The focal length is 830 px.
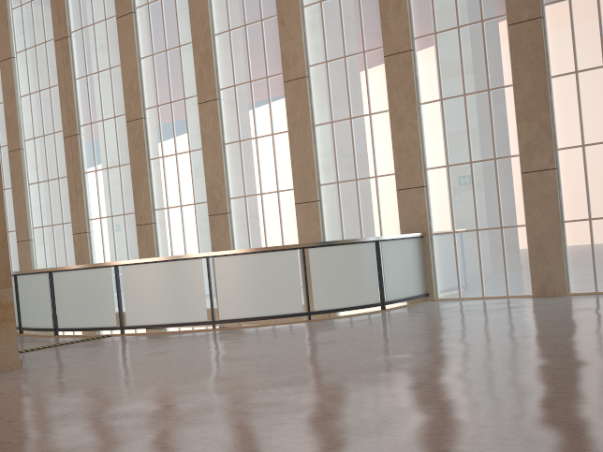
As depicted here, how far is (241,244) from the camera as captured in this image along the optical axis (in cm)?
2521

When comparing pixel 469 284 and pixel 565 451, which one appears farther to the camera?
pixel 469 284

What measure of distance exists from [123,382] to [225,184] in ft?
46.2

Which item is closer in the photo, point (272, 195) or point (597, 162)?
point (597, 162)

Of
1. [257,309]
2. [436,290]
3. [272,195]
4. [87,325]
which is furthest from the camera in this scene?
[272,195]

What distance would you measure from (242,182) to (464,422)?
59.7 feet

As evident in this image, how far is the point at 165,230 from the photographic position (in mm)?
27006

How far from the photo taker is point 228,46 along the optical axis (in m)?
25.2

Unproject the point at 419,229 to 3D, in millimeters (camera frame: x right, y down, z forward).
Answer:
(3030, 106, 21616)

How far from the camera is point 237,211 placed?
25.2 metres

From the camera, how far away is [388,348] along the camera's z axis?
1289 centimetres

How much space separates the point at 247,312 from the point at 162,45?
1172 cm

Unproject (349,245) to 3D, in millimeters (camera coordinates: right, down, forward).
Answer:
(1104, 460, 19291)

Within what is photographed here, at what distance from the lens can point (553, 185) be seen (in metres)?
19.7

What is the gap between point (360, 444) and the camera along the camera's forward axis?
689 centimetres

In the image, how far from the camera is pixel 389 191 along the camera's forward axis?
2225 cm

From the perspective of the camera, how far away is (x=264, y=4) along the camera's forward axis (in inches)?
961

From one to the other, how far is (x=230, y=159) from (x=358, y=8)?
19.4 ft

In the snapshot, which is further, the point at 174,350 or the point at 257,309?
the point at 257,309

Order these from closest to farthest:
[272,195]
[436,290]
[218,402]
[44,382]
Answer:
1. [218,402]
2. [44,382]
3. [436,290]
4. [272,195]

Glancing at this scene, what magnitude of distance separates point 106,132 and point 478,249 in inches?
552

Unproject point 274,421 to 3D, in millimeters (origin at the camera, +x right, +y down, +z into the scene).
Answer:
(-263, 1928, 8097)

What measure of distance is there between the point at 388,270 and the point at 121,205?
462 inches
